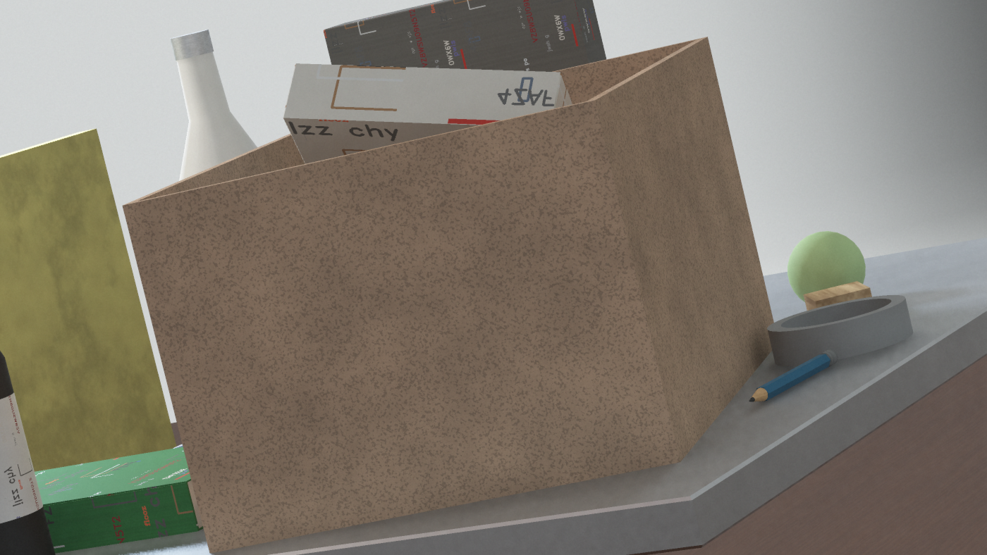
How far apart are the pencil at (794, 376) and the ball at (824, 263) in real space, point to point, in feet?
1.0 feet
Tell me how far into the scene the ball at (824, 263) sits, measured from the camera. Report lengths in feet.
8.3 feet
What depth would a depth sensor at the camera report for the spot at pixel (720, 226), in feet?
7.7 feet
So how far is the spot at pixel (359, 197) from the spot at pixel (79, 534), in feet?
1.1 feet
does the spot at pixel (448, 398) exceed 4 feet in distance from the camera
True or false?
true
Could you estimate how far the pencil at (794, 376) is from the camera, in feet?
7.4 feet
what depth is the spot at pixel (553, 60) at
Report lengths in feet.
8.4 feet
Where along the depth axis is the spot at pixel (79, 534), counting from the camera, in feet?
7.5 feet
